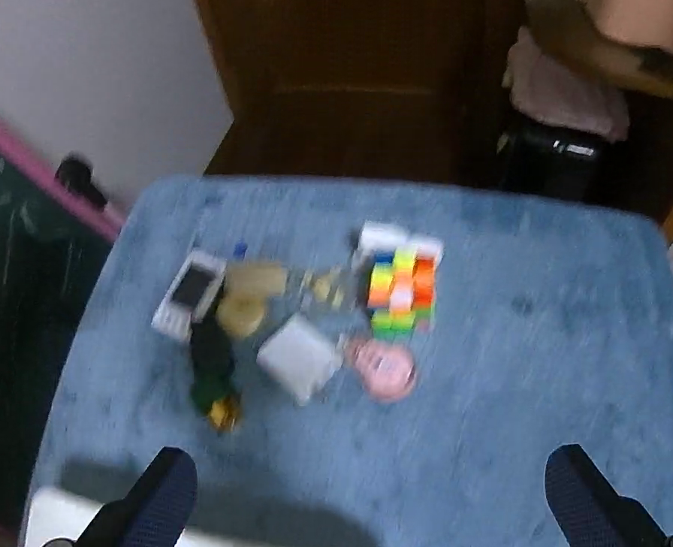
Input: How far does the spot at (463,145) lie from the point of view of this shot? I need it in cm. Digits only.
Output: 145.1
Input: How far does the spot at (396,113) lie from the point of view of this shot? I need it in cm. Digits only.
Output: 143.5
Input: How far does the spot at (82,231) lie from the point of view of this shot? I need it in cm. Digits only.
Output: 63.0
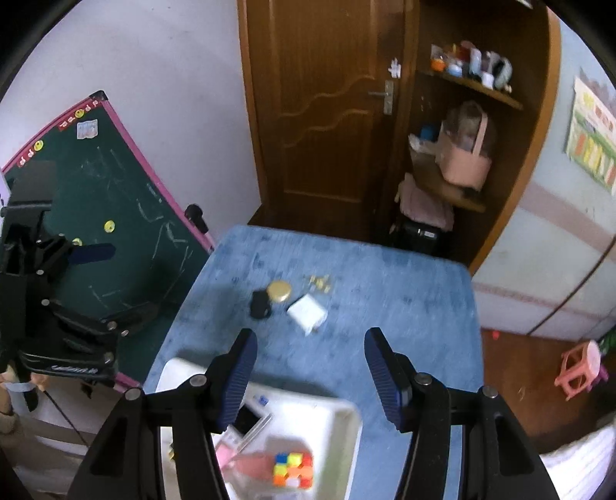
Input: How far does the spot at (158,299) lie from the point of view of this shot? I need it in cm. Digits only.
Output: 54.4
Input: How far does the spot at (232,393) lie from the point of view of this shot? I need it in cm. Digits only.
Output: 7.7
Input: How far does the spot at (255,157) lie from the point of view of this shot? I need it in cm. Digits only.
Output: 135.9
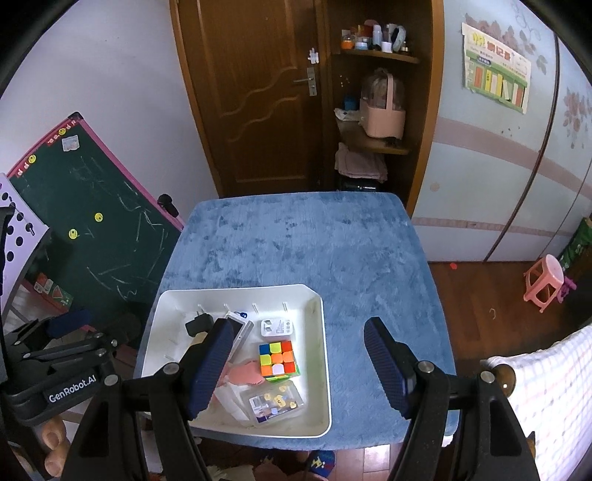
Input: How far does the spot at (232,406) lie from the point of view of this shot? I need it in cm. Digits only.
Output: 29.0
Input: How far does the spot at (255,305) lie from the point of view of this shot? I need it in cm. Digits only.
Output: 41.7
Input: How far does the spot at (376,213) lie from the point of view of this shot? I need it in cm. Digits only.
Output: 58.8
